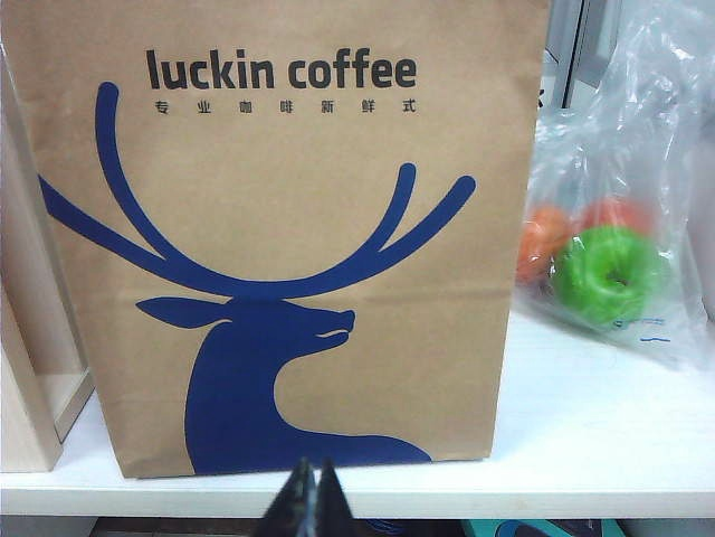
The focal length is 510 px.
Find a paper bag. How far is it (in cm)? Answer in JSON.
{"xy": [279, 225], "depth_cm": 22.6}
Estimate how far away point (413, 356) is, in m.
0.263
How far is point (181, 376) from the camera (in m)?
0.260
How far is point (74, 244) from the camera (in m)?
0.222
